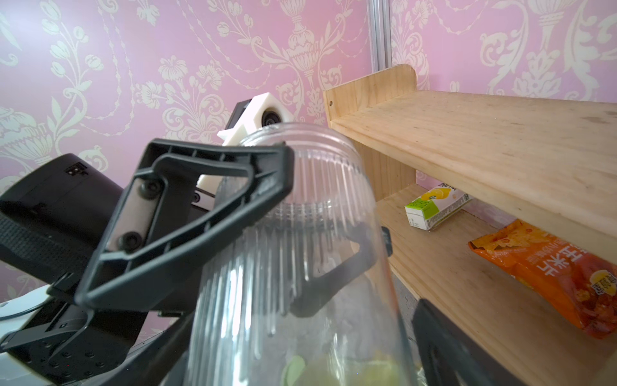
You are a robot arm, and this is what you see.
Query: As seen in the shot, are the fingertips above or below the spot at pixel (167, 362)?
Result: above
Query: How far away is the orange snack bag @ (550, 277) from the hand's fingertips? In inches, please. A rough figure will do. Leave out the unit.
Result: 14
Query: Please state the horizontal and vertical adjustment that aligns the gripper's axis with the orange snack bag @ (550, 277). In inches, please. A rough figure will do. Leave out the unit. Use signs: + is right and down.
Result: (12, 5)
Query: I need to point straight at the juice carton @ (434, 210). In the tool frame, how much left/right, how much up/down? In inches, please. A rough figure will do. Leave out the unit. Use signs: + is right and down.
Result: (9, 5)
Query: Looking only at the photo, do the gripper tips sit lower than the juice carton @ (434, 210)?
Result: yes
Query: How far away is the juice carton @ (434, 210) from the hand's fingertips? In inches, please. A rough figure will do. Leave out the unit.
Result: 15
